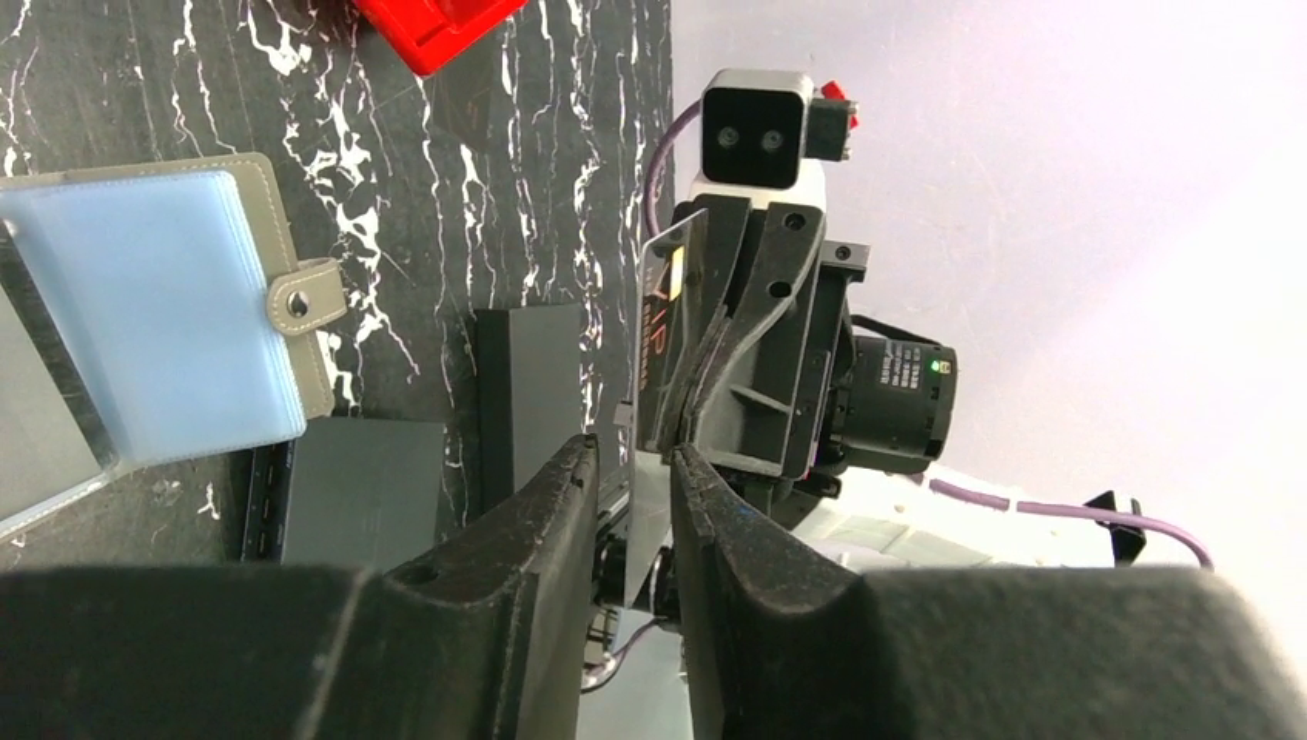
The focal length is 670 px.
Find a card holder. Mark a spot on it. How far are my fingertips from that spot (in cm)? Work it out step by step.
Where the fingertips would meet: pixel (630, 456), depth ≈ 14.9 cm
Card holder: pixel (170, 304), depth ≈ 21.7 cm
Forward = object depth - fingertip depth = 21.7 - 14.9 = 6.8 cm
Right of the fingertips ≈ -15.3 cm
Down from the fingertips ≈ -4.1 cm
Total distance = sqrt(forward^2 + right^2 + down^2) = sqrt(6.8^2 + (-15.3)^2 + (-4.1)^2) = 17.2 cm
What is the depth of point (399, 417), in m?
0.373
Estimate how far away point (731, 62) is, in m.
0.748
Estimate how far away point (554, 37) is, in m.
0.504
